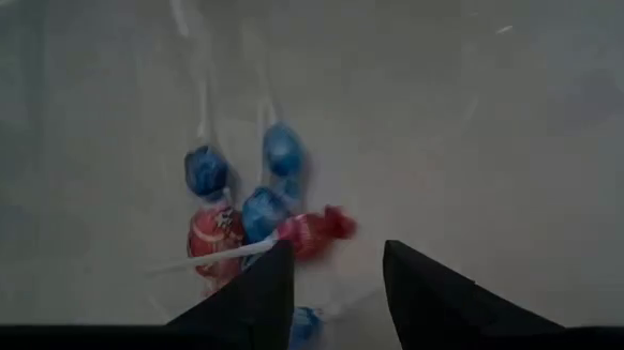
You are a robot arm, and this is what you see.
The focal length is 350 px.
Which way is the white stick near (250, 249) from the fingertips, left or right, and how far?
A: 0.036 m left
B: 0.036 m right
A

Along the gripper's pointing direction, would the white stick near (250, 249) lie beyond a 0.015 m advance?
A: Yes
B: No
A

